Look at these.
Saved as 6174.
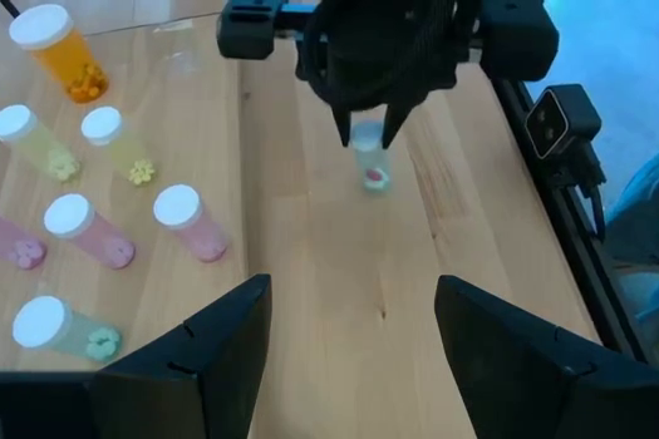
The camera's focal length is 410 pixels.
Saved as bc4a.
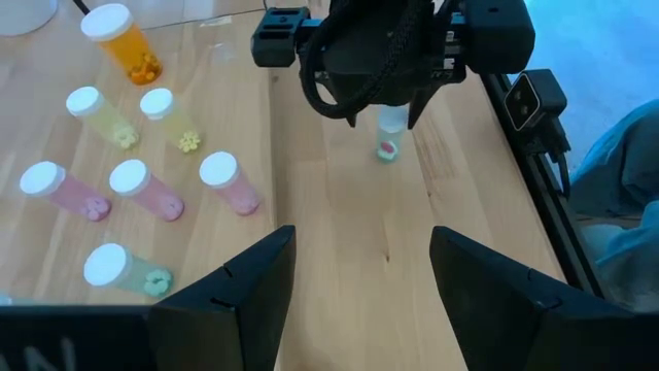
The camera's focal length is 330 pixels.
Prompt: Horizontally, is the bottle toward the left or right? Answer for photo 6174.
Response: Left

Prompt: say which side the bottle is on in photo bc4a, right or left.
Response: Left

